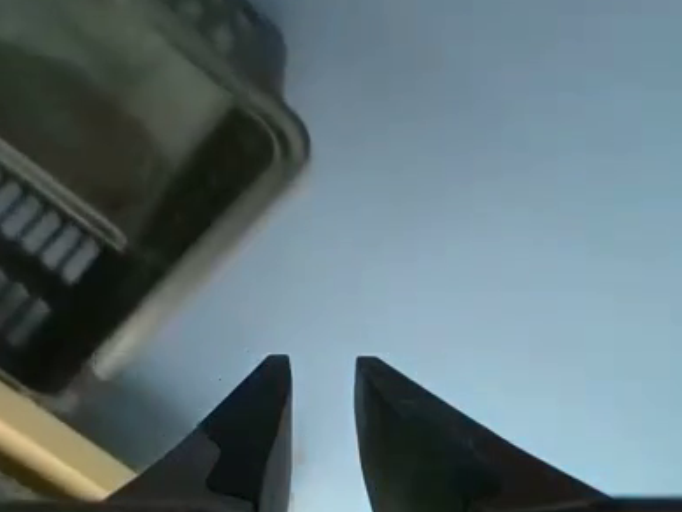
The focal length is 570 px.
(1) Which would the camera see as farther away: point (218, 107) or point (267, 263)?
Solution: point (267, 263)
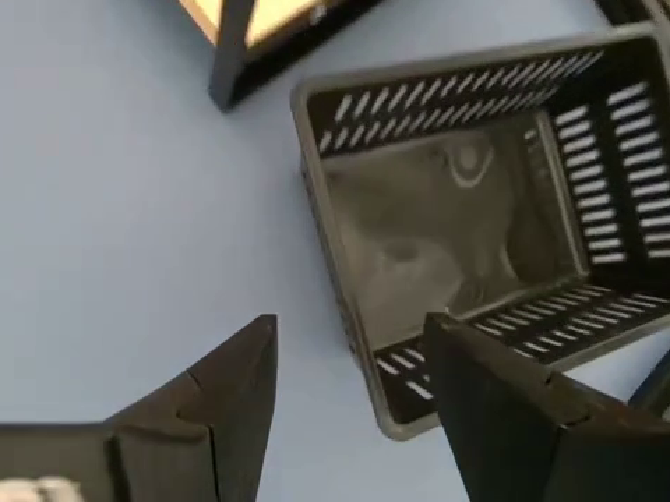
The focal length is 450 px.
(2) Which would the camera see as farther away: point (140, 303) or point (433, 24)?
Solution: point (433, 24)
